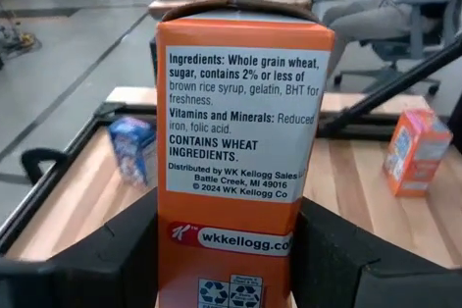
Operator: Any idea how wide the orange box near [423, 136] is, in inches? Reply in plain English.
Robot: To fit around the orange box near [423, 136], the fingers should spread 3.0 inches.
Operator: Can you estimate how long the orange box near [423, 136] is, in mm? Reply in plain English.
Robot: The object referred to as the orange box near [423, 136] is roughly 139 millimeters long.
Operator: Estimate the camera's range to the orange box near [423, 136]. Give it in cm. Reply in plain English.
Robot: The orange box near [423, 136] lies at roughly 43.8 centimeters from the camera.
